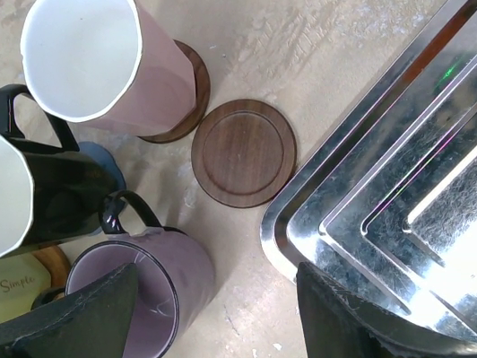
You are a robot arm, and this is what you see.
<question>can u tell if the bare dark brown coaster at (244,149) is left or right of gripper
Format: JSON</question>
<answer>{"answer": "right"}</answer>
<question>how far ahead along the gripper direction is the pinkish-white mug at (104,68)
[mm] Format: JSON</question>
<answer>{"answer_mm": 172}</answer>
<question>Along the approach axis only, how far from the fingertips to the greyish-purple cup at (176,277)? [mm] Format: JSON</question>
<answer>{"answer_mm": 42}</answer>
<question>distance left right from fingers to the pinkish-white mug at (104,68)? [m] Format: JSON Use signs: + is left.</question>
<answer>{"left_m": 0.089}</answer>
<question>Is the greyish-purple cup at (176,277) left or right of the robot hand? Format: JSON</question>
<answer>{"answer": "left"}</answer>
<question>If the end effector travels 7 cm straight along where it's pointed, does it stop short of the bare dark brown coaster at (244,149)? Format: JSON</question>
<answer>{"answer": true}</answer>
